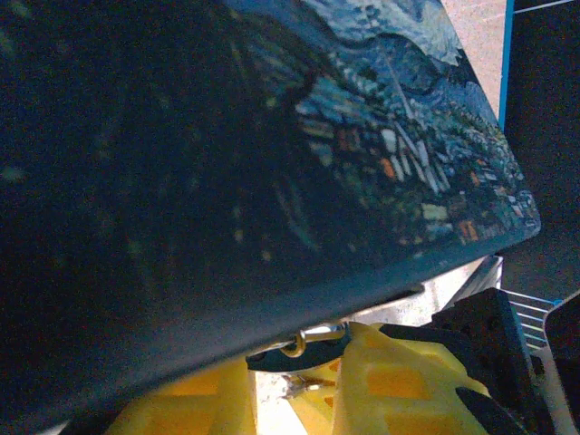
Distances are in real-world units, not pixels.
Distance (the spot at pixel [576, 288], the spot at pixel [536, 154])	8.3 in.
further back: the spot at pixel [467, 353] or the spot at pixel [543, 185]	The spot at pixel [543, 185].
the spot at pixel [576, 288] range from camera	20.7 in.
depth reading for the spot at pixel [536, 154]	20.2 in.
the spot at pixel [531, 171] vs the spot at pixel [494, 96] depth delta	2.8 in.
